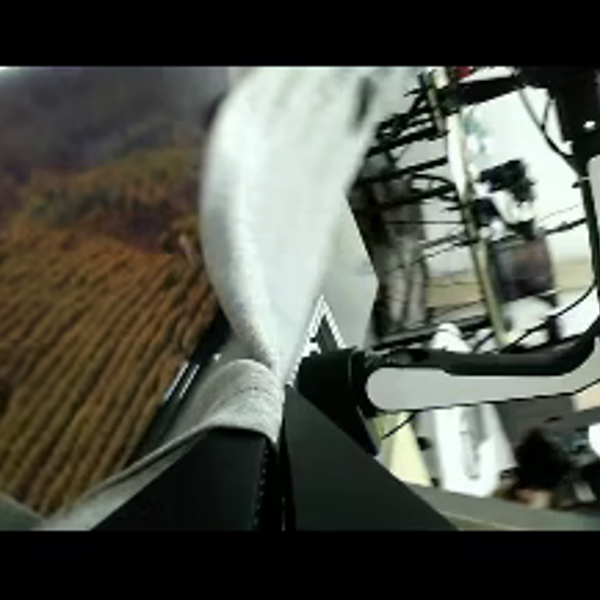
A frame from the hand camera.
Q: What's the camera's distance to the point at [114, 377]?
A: Somewhere near 54.3 centimetres.
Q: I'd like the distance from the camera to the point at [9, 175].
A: Roughly 47.5 centimetres.
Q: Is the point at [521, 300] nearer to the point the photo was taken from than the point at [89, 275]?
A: No
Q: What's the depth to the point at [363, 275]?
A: It's about 125.8 centimetres away.
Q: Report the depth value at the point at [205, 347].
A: Roughly 69.4 centimetres from the viewpoint.
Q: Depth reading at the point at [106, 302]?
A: It's about 55.1 centimetres away.
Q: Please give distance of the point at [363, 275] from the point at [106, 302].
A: About 76.3 centimetres apart.
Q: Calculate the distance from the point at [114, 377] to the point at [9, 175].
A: They're about 17.9 centimetres apart.
